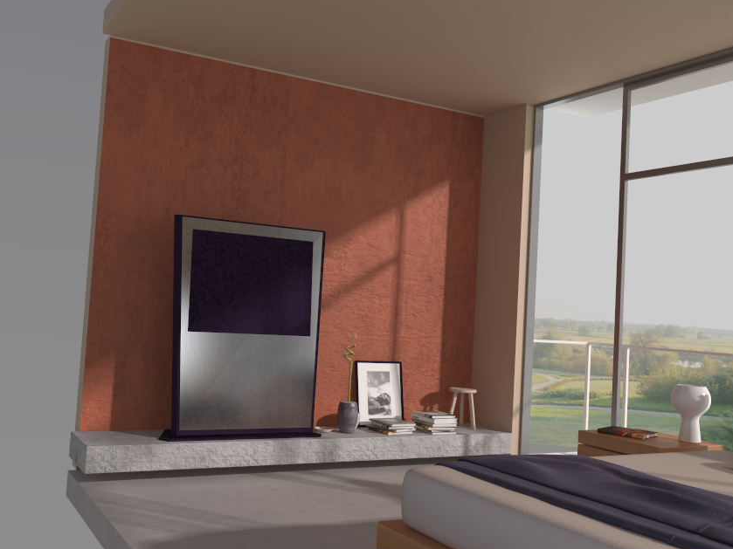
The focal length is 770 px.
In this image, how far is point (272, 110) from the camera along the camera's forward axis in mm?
6262

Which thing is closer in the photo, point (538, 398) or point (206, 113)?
point (206, 113)

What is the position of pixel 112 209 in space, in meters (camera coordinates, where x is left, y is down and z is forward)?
(1.86, -0.48, 5.61)

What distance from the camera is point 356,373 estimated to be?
21.6 feet

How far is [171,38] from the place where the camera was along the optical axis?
5626 mm

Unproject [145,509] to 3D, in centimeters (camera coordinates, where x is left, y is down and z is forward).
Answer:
(131, 139, 456)

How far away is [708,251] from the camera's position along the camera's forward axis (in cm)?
2267

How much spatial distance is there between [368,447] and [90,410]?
2085 millimetres

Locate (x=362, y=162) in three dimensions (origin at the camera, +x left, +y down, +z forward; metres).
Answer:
(0.04, -0.97, 6.68)

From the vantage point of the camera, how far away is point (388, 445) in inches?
240

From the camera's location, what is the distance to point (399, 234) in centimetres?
687

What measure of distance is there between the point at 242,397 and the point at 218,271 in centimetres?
93

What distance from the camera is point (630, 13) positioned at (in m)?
4.79

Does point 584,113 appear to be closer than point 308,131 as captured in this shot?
No

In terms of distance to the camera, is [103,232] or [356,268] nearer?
[103,232]

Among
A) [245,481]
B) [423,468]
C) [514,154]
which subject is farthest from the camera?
[514,154]

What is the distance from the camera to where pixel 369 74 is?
625 centimetres

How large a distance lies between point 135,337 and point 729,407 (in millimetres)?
20778

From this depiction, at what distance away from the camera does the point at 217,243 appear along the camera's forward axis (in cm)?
559

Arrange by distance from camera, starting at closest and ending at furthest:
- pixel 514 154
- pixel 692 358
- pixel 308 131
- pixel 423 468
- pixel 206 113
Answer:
pixel 423 468 < pixel 206 113 < pixel 308 131 < pixel 514 154 < pixel 692 358

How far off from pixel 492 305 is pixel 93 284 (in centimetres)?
348

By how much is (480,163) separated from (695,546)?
17.4ft

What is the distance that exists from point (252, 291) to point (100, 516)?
6.27 ft
